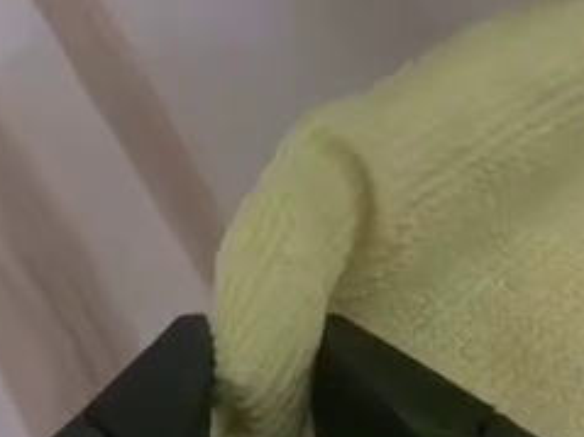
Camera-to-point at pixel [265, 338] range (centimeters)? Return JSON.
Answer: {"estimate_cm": 9.7}
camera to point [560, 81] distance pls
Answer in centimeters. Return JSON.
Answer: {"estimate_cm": 11.2}
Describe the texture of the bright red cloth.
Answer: The cloth is pale yellow, not red; it looks ribbed and fuzzy.
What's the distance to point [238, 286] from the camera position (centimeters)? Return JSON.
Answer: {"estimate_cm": 10.2}
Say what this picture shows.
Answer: A close-up of a gripper's two dark fingers pinching a fold of pale yellow, textured cloth above a whitish surface with brownish stripes.
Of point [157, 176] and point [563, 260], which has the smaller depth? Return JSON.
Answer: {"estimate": "point [563, 260]"}
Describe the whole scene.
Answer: A pale yellow, ribbed cloth fills much of the right side, with a fold of it held between two black gripper fingers at the bottom. Behind it on the left is a blurry, light surface crossed by soft pinkish-brown diagonal bands.
